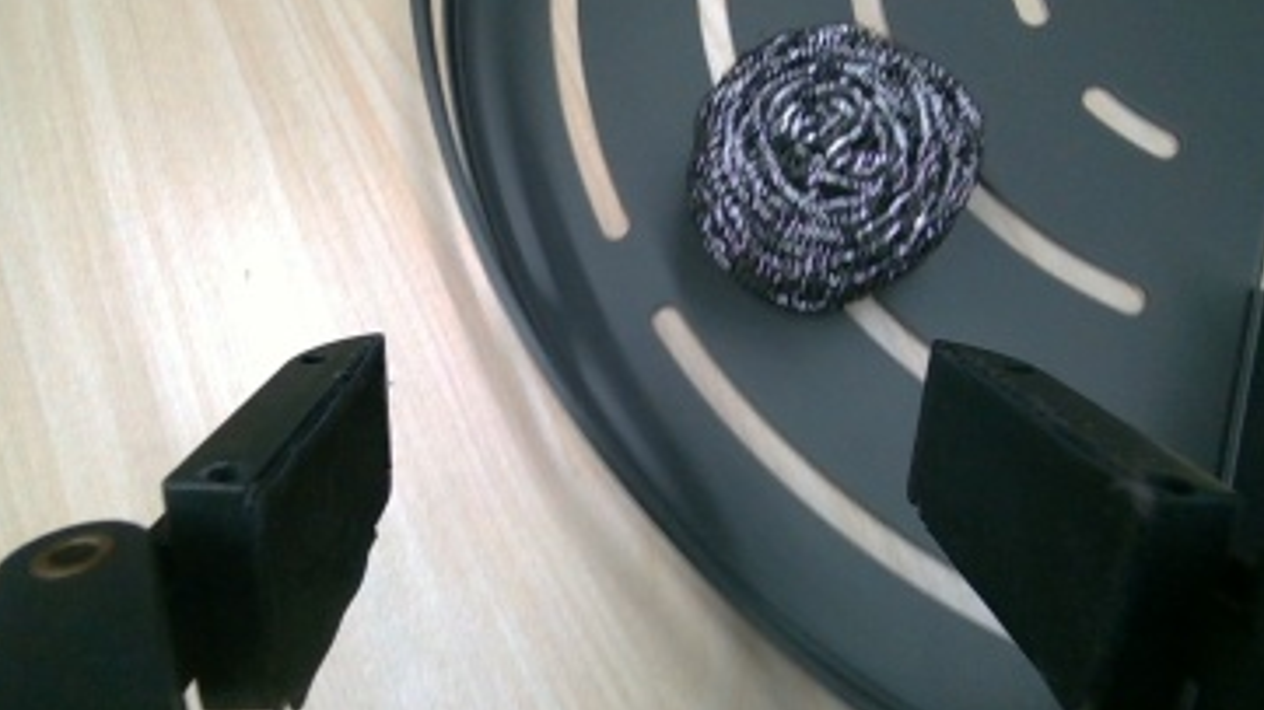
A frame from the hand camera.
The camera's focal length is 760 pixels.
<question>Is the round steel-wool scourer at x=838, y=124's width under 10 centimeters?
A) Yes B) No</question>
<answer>A</answer>
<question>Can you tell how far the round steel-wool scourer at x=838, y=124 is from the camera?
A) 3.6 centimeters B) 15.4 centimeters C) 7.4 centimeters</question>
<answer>B</answer>
